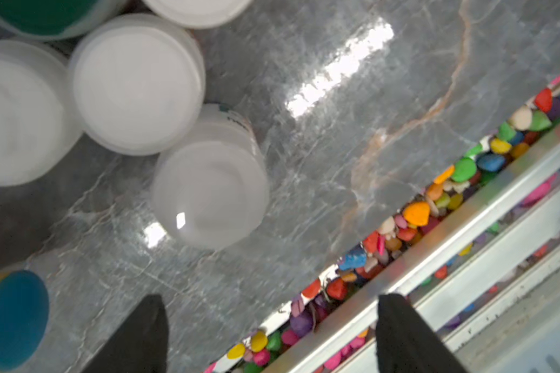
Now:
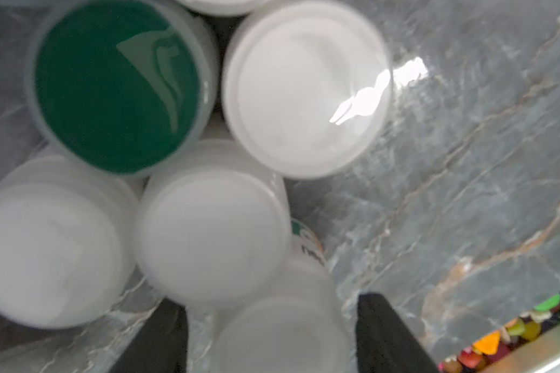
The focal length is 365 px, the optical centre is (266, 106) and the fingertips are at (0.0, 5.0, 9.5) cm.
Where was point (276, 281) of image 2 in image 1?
[198, 131]
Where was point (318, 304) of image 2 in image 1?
[236, 145]
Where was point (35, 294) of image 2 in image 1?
out of view
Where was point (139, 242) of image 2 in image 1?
[74, 99]
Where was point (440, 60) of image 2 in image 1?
out of view
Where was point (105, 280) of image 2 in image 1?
[50, 136]
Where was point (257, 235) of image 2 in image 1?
[173, 82]
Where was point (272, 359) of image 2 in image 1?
[202, 195]
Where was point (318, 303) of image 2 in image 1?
[236, 145]
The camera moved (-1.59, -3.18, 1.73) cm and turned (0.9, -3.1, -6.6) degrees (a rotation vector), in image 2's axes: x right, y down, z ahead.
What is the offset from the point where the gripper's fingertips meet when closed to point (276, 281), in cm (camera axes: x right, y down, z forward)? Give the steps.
In image 1: (198, 131)
Lens distortion: small
Corrected for the turn = (198, 131) rotated by (-0.9, 3.1, 6.6) degrees = (215, 130)
Shift in y = 130 - 281 = -151 px
Pixels from centre = 130 - 106 = 24 px
Depth = (focal length * move down - pixels from centre * move ahead) / shift = (365 * (-3.18) - 24 * 1.73) / (-151) = (-1160.7 - 41.52) / (-151) = -1202.22 / (-151) = 8.0 cm
Right of the camera ~ 0.2 cm
Down from the camera ~ 3.6 cm
Offset = (right, down, depth) - fingertips = (0.2, 3.6, 8.0) - (0.0, 5.0, 9.5) = (0.2, -1.4, -1.5) cm
Between the fingers? no
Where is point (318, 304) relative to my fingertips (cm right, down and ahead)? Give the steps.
In image 1: (236, 145)
Lens distortion: small
Corrected for the turn = (236, 145) rotated by (-0.9, 3.1, 6.6) degrees = (251, 148)
Shift in y = 148 - 304 = -156 px
Pixels from centre = 148 - 106 = 42 px
Depth = (focal length * move down - pixels from centre * move ahead) / shift = (365 * (-3.18) - 42 * 1.73) / (-156) = (-1160.7 - 72.66) / (-156) = -1233.36 / (-156) = 7.9 cm
Right of the camera ~ 1.1 cm
Down from the camera ~ 4.0 cm
Offset = (right, down, depth) - fingertips = (1.1, 4.0, 7.9) - (0.0, 5.0, 9.5) = (1.1, -1.0, -1.6) cm
Between the fingers? maybe
